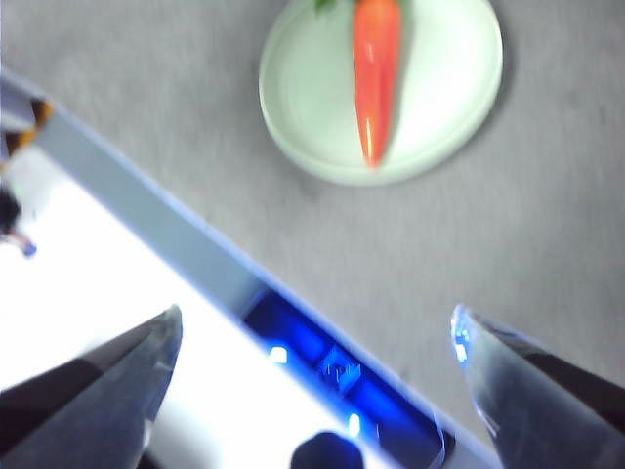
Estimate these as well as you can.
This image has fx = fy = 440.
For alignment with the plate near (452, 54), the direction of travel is right.
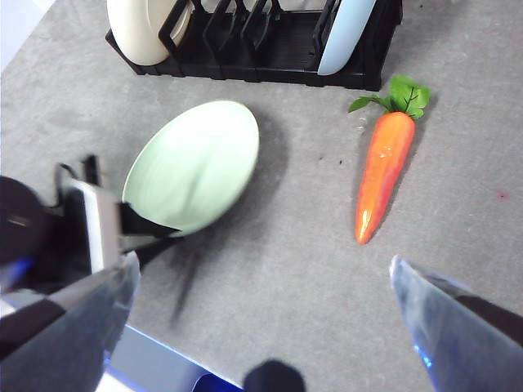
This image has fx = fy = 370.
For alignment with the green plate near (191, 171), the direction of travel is left.
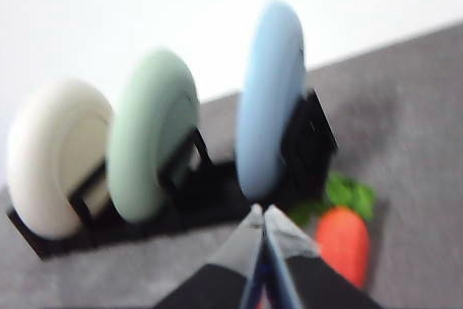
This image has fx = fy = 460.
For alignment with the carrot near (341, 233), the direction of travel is right.
